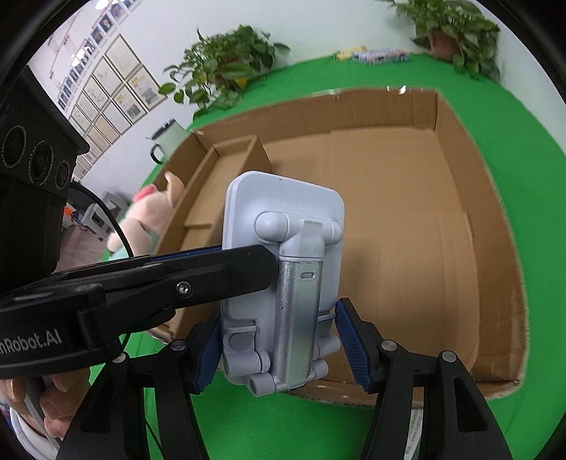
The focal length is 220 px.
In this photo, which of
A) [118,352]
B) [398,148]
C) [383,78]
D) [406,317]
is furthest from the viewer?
[383,78]

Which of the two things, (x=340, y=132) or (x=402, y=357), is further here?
(x=340, y=132)

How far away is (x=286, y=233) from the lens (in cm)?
9.4

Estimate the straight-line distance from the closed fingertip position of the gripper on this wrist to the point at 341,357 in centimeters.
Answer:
9.3

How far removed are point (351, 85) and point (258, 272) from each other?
49.2 cm

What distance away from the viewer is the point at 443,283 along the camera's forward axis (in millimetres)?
158

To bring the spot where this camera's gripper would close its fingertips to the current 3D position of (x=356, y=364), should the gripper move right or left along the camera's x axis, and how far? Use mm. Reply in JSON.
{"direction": "right", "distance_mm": 31}

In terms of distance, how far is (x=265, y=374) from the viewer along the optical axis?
0.323ft

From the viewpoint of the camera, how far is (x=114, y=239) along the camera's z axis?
0.214m

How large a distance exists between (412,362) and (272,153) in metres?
0.362

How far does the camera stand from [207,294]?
7.5 cm

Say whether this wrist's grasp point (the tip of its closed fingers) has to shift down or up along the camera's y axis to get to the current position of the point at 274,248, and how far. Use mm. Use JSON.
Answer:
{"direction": "up", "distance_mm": 33}

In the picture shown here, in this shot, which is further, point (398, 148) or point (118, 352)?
point (398, 148)

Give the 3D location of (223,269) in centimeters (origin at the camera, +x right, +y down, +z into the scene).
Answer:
(-2.1, 1.0, 7.7)

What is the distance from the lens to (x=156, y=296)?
7.7 cm

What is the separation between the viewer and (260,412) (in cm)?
16.0

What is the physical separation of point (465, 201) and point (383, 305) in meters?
0.151

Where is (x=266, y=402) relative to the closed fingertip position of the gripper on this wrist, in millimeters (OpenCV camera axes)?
(-15, 116, 36)

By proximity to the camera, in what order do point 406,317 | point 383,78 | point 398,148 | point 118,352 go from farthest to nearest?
point 383,78 → point 398,148 → point 406,317 → point 118,352

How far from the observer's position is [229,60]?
0.571m

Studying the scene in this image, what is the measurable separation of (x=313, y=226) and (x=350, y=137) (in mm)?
267

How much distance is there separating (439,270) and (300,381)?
0.531ft

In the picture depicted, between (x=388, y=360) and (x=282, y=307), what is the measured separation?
53 mm

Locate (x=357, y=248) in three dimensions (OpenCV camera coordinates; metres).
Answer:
(0.077, 0.006, 0.212)

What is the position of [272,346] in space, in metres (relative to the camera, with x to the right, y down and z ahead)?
(-0.005, 0.055, 0.106)

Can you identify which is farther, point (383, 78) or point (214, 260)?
point (383, 78)

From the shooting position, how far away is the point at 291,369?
0.320ft
